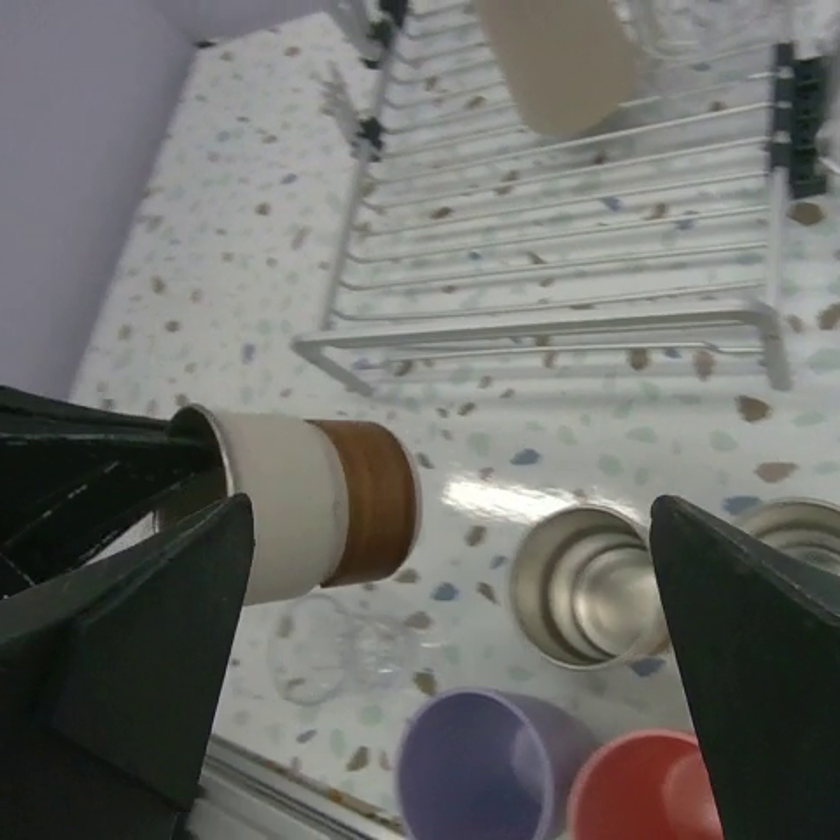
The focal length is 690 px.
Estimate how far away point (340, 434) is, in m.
0.25
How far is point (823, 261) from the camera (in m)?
0.40
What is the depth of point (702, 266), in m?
0.43
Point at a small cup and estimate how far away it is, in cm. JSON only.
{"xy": [487, 760], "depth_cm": 36.2}
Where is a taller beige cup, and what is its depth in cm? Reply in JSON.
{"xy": [331, 489], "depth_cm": 23.6}
